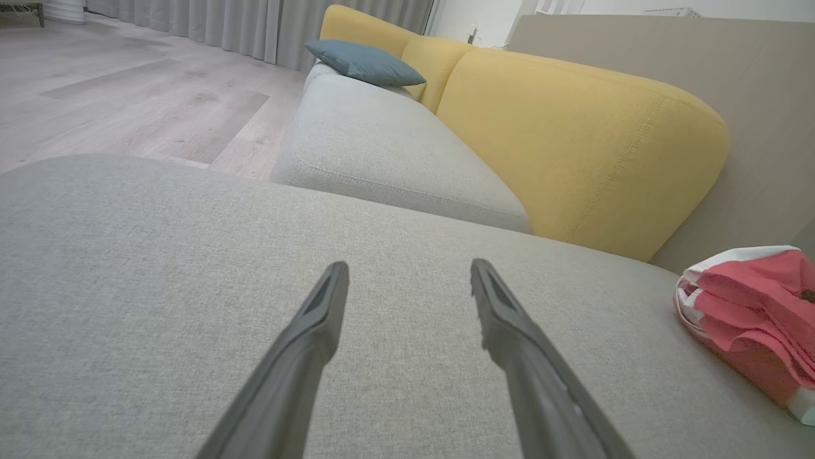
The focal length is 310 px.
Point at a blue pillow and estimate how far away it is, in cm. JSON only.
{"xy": [363, 62], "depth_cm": 147.8}
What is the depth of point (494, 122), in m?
1.022
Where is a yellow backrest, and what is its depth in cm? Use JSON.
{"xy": [598, 141], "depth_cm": 63.4}
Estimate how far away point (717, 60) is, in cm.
70.0
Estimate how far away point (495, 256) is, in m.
0.376
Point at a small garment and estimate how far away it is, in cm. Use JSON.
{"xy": [745, 292], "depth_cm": 30.2}
